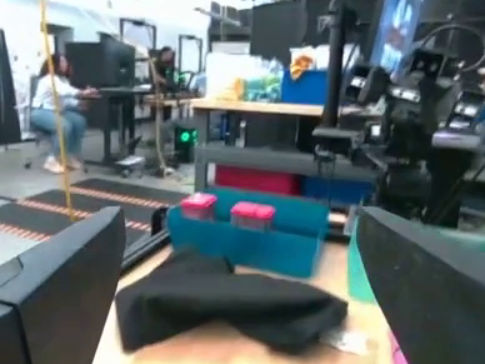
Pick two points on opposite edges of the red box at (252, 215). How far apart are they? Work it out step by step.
True size ≈ 6.4 cm
Opposite edges: (232, 212), (271, 219)
Apparent size = √((271 - 232)² + (219 - 212)²) = 40 px
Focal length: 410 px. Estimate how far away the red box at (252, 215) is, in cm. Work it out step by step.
Distance from the camera = focal length · true size / apparent size = 410 · 6.4 / 40 = 65.6 cm
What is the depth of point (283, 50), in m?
2.769
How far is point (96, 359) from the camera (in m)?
0.421
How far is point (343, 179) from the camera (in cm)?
225.2
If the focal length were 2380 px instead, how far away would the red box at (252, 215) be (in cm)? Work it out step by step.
Distance from the camera = focal length · true size / apparent size = 2380 · 6.4 / 40 = 380.8 cm
